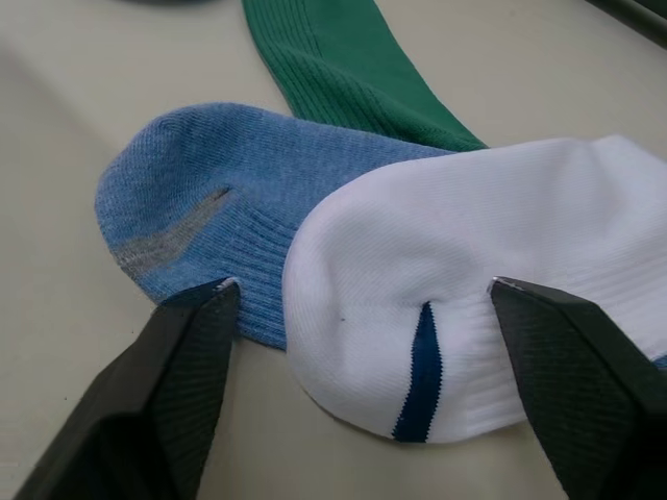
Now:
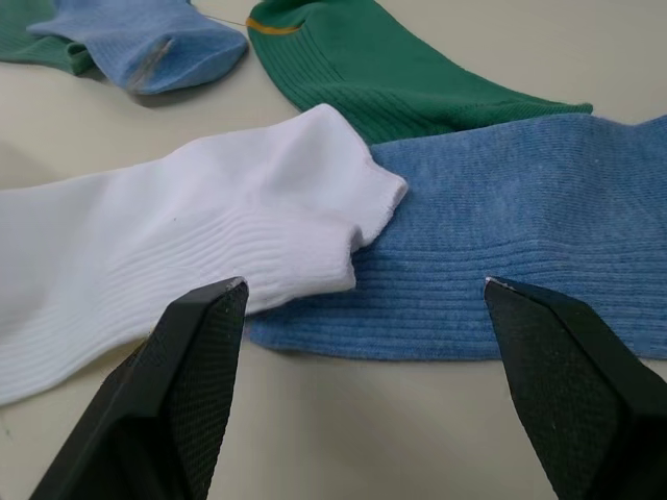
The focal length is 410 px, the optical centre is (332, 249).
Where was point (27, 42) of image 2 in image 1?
out of view
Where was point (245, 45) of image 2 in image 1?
out of view
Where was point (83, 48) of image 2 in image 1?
out of view
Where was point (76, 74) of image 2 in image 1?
out of view
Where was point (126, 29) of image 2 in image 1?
out of view
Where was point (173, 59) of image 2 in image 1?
out of view
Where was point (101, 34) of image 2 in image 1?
out of view
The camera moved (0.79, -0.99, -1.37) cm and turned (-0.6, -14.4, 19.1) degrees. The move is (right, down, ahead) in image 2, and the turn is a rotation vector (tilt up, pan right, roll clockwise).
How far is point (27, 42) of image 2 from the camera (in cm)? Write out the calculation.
Same point in image 1: out of view, so can't triangulate
Depth: about 31.3 cm
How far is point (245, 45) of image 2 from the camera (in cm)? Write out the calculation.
Same point in image 1: out of view, so can't triangulate
Depth: about 26.0 cm
